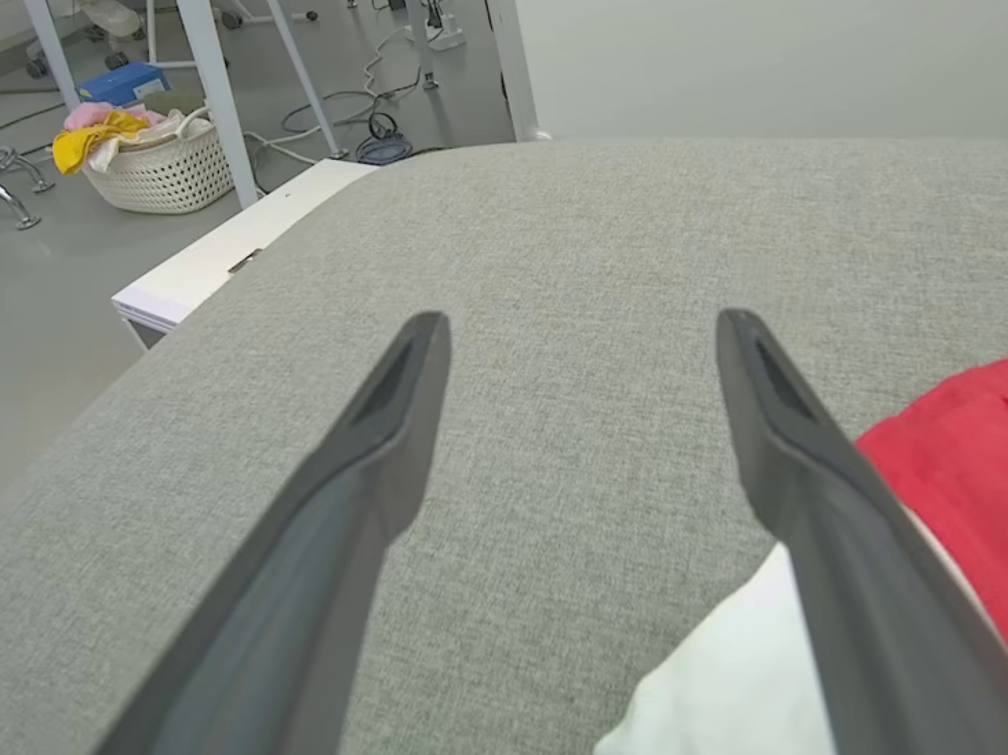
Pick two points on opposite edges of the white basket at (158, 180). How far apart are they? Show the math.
Real span ≈ 12.6 cm
Edge pixels: (150, 146), (166, 212)
Span in pixels = √((166 - 150)² + (212 - 146)²) = 68 px
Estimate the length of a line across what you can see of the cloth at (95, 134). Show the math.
Real span ≈ 16.5 cm
Edge pixels: (56, 160), (129, 113)
Span in pixels = √((129 - 56)² + (160 - 113)²) = 87 px
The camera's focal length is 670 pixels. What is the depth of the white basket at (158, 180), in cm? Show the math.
Distance = focal length × real span / span in pixels = 670 × 12.6 / 68 = 124.1 cm
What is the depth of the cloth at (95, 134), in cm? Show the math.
Distance = focal length × real span / span in pixels = 670 × 16.5 / 87 = 127.1 cm
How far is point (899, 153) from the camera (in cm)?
33.0
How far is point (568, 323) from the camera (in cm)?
26.2
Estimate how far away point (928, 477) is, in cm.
17.1
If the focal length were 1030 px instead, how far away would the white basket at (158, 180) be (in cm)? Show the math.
Distance = focal length × real span / span in pixels = 1030 × 12.6 / 68 = 190.9 cm
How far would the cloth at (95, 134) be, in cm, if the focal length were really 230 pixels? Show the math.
Distance = focal length × real span / span in pixels = 230 × 16.5 / 87 = 43.6 cm
